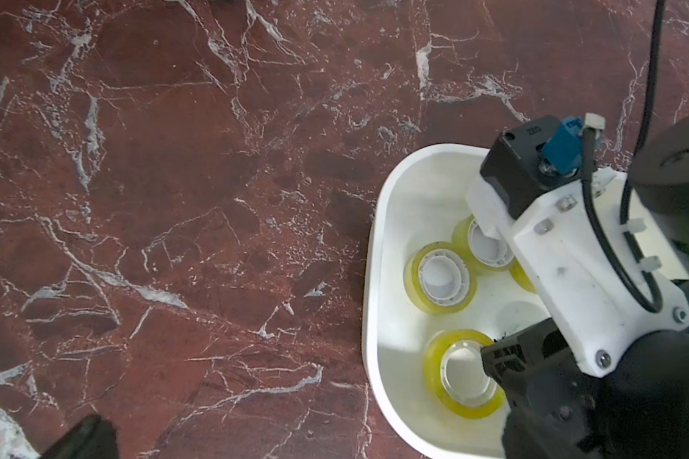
From where this photo was taken, how far away is the yellow roll seen at 486,252?
It's 0.290 m away.
Tell me how wide the tape roll seen at 438,277 is.
Probably around 0.047 m.
distance from the yellow roll seen at 486,252 to the tape roll seen at 438,277?
About 0.041 m.
Camera-to-tape roll seen at 438,277 range?
The camera is 0.282 m from the tape roll seen at 438,277.
